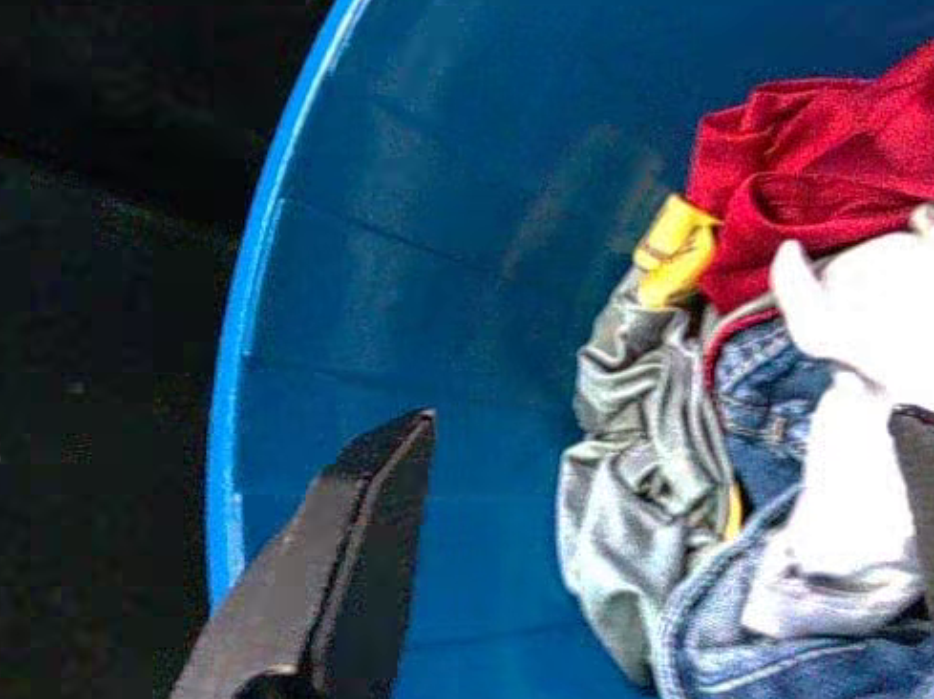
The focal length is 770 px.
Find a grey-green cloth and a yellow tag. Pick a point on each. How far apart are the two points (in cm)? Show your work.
Grey-green cloth: at (642, 508), depth ≈ 28.0 cm
Yellow tag: at (677, 251), depth ≈ 29.3 cm
Offset in the image plane ≈ 9.6 cm
Depth offset = 29.3 - 28.0 = 1.3 cm
Straight-line distance = sqrt(offset in the image plane^2 + depth offset^2) = sqrt(9.6^2 + 1.3^2) = 9.7 cm
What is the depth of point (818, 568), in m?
0.196
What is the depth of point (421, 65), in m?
0.242
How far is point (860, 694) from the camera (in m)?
0.194
